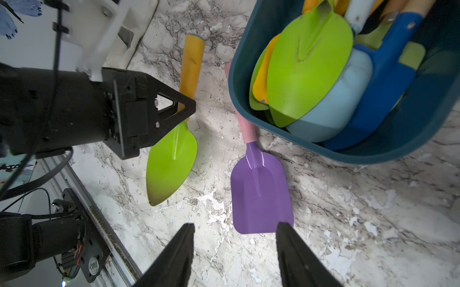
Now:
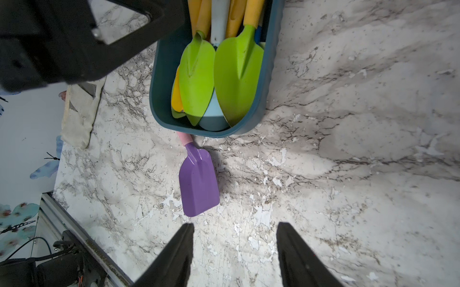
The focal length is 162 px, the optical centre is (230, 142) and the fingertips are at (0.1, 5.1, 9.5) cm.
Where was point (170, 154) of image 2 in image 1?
[219, 145]
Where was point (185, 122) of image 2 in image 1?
[261, 117]
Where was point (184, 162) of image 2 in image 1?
[239, 161]
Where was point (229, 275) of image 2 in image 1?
out of view
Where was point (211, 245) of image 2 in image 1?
[254, 270]
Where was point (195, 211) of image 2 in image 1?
[247, 228]
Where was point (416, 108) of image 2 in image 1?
out of view
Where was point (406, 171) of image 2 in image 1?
out of view
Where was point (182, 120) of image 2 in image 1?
[259, 114]
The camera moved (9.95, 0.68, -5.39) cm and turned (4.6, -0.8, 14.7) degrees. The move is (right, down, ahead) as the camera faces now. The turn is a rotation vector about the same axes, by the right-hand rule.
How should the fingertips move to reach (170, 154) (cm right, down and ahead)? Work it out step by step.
In image 1: (219, 145)
Lens distortion: small
Without the rotation = (219, 145) rotated by (-4.6, 0.8, -14.7) degrees = (224, 160)
Shift in x = 224 - 170 = 54 px
Pixels from centre = 224 - 230 = -6 px
Depth = (focal length × move right - pixels from centre × move ahead) / shift = (162 × 9.95 - (-6) × (-5.39)) / 54 = (1611.9 - 32.34) / 54 = 1579.56 / 54 = 29.3 cm
Right of the camera ≈ -10.9 cm
Down from the camera ≈ 2.0 cm
From the fingertips = (right, down, depth) - fingertips = (-10.9, 2.0, 29.3) - (0.1, 5.1, 9.5) = (-11.0, -3.1, 19.8) cm
If I closed now, would that point be between the fingertips? no
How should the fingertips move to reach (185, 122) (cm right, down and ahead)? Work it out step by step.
In image 1: (261, 117)
Lens distortion: small
Without the rotation = (261, 117) rotated by (-4.6, 0.8, -14.7) degrees = (257, 123)
Shift in x = 257 - 185 = 72 px
Pixels from centre = 257 - 230 = 27 px
Depth = (focal length × move right - pixels from centre × move ahead) / shift = (162 × 9.95 - 27 × (-5.39)) / 72 = (1611.9 - (-145.53)) / 72 = 1757.43 / 72 = 24.4 cm
Right of the camera ≈ -6.9 cm
Down from the camera ≈ -2.9 cm
From the fingertips = (right, down, depth) - fingertips = (-6.9, -2.9, 24.4) - (0.1, 5.1, 9.5) = (-7.0, -8.0, 14.9) cm
If I closed now, would that point be between the fingertips? no
